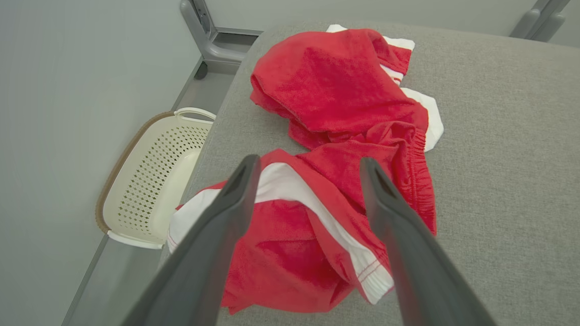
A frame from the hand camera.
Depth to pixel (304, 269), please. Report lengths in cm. 19.6 cm
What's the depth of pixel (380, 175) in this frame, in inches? 3.5 in
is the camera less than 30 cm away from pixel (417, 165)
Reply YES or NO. YES
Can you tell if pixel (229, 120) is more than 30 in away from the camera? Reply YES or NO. NO
